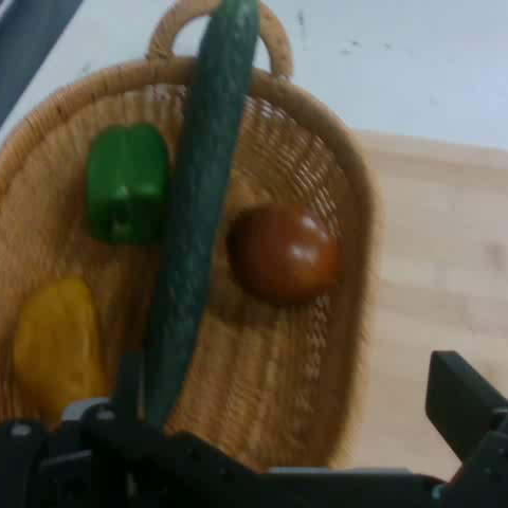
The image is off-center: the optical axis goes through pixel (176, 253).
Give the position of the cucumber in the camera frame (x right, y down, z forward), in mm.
(13, -26, 408)
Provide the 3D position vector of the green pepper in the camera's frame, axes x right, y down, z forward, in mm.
(-34, -50, 434)
